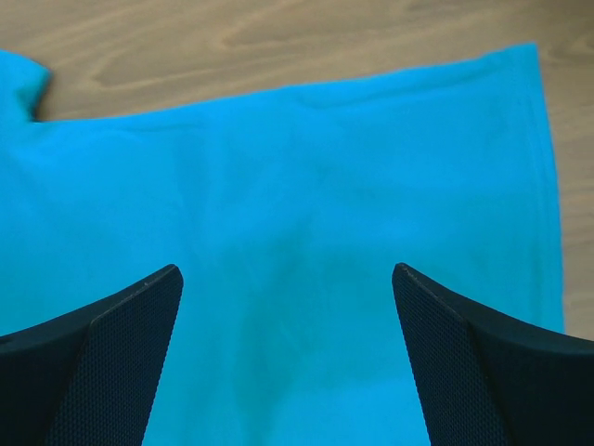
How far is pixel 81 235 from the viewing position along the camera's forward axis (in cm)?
28.6

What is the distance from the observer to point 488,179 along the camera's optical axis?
0.799 ft

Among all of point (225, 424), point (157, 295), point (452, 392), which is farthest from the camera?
point (225, 424)

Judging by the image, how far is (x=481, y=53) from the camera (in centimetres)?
24.5

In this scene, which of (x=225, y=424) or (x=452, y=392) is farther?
(x=225, y=424)

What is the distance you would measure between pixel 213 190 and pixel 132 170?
6.8 cm

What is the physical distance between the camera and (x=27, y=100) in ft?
0.96

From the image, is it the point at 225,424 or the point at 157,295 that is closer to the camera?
the point at 157,295

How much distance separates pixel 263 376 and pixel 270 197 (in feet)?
0.43

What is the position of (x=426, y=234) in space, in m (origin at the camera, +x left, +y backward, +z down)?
(-0.087, -0.249, 0.007)

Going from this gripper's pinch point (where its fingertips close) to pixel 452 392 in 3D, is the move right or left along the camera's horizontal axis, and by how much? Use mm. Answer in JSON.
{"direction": "right", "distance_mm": 45}

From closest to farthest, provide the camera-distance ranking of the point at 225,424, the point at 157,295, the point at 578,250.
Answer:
the point at 157,295, the point at 578,250, the point at 225,424

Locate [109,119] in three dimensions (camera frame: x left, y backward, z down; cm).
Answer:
(14.9, -28.4, -8.3)

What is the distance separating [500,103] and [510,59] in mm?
30

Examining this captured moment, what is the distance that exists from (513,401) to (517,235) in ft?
0.68

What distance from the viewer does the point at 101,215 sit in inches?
11.18

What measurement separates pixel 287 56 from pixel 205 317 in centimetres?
20.1

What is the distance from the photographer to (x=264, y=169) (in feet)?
0.87

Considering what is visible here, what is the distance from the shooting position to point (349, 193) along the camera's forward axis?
25.7 centimetres

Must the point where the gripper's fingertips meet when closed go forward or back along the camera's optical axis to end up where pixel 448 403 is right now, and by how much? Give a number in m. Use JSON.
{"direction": "back", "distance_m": 0.055}

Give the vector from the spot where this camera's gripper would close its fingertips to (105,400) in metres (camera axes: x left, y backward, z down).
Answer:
(0.043, 0.058, 0.024)

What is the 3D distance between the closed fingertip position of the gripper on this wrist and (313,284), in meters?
0.12

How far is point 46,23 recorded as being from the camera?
29.3cm

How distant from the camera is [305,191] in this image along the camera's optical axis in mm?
261

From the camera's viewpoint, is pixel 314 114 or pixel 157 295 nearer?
pixel 157 295

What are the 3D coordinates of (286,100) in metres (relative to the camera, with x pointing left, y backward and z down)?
(0.010, -0.263, -0.090)

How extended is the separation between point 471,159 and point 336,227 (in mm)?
102
